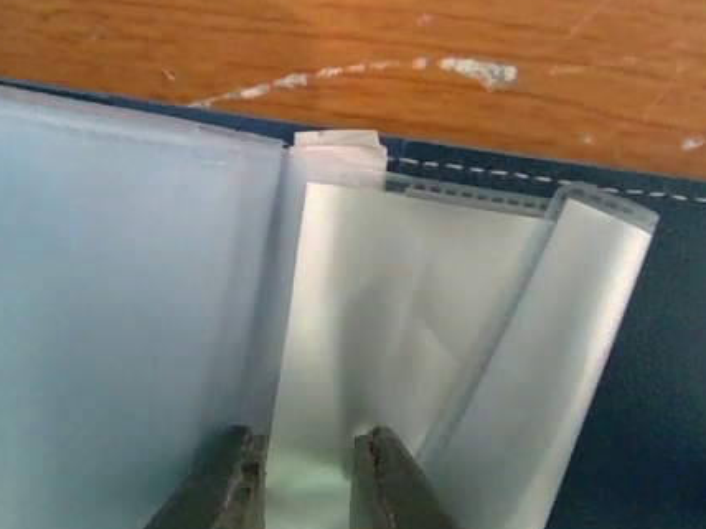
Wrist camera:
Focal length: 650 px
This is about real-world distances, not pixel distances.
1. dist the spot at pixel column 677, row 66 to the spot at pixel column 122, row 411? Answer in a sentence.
The straight-line distance between the spot at pixel column 677, row 66 and the spot at pixel column 122, row 411 is 0.091 meters.
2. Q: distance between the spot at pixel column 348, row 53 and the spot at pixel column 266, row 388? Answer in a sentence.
A straight line from the spot at pixel column 348, row 53 to the spot at pixel column 266, row 388 would be 0.050 meters long.
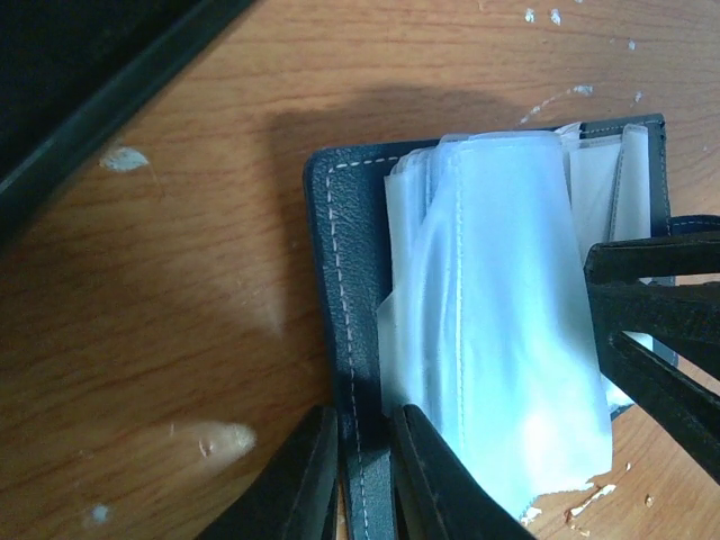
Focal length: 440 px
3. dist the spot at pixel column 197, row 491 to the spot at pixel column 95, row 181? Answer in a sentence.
The straight-line distance between the spot at pixel column 197, row 491 and the spot at pixel column 95, row 181 is 0.059 meters.
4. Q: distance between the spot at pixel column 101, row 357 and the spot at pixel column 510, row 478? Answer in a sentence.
A straight line from the spot at pixel column 101, row 357 to the spot at pixel column 510, row 478 would be 0.094 meters long.
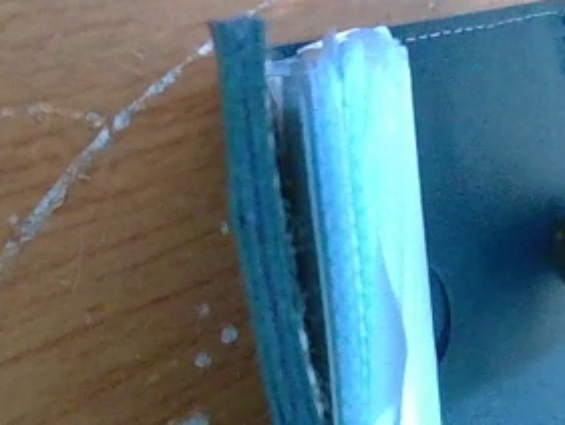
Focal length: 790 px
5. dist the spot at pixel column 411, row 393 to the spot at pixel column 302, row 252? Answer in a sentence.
The straight-line distance between the spot at pixel column 411, row 393 and the spot at pixel column 302, row 252 is 0.024 meters.
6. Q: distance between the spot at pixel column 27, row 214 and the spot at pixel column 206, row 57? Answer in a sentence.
A straight line from the spot at pixel column 27, row 214 to the spot at pixel column 206, row 57 would be 0.039 meters long.
